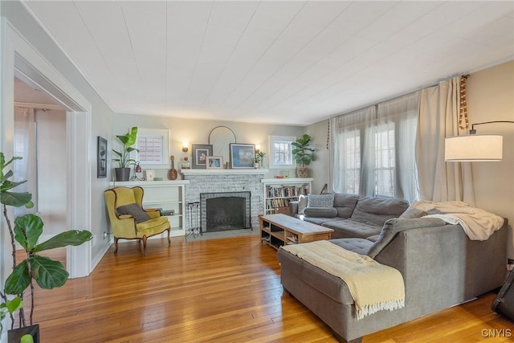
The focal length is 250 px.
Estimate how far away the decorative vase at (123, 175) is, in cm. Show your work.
Endpoints: (114, 173), (130, 173)
Actual span ≈ 27.5 cm
Span in pixels = 130 - 114 = 16 px
Depth = focal length × actual span / span in pixels = 250 × 27.5 / 16 = 429.7 cm
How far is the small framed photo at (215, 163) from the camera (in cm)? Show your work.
Endpoints: (206, 162), (223, 162)
Actual span ≈ 37.5 cm
Span in pixels = 223 - 206 = 17 px
Depth = focal length × actual span / span in pixels = 250 × 37.5 / 17 = 551.5 cm
